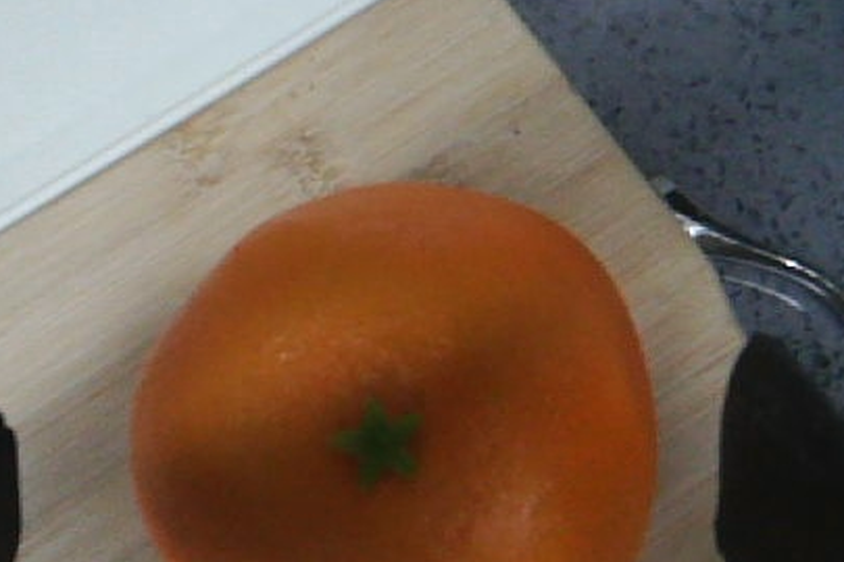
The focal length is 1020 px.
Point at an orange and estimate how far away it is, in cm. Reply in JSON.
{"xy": [394, 415], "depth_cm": 12.5}
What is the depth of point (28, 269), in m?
0.19
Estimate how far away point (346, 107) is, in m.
0.20
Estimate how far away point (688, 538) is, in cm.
17.1
